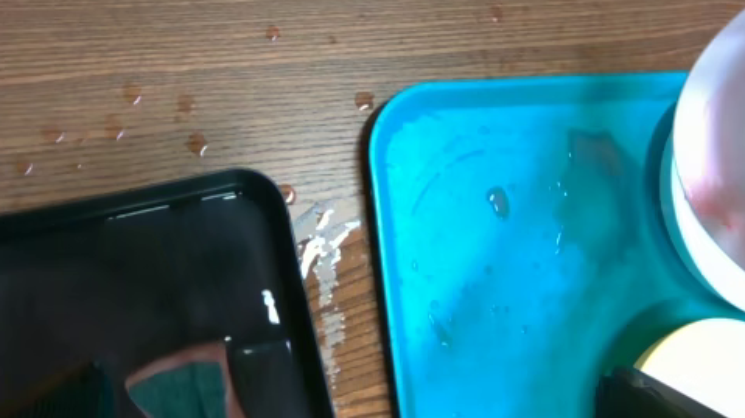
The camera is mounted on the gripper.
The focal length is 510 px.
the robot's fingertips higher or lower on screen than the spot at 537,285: lower
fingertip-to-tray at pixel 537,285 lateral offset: right by 5in
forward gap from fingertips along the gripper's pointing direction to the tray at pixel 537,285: 8in
